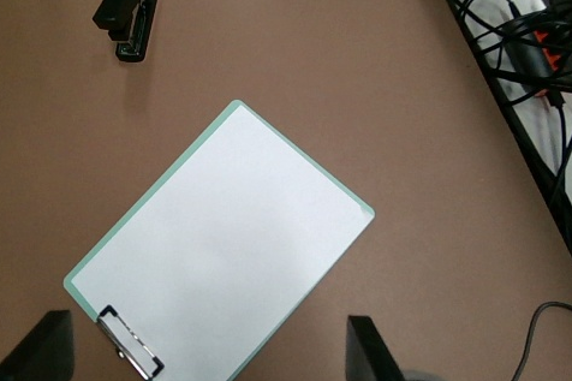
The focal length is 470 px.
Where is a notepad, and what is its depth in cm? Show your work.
Location: (195, 279)
Endpoints: (126, 354), (304, 153)
Size in pixels = √((304 − 126)² + (354 − 153)²) = 268 px
Physical size ≈ 30.3 cm
Depth = focal length × physical size ÷ size in pixels = 470 × 30.3 ÷ 268 = 53.1 cm
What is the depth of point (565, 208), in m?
0.499
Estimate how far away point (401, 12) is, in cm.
59.1
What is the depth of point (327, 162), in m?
0.548
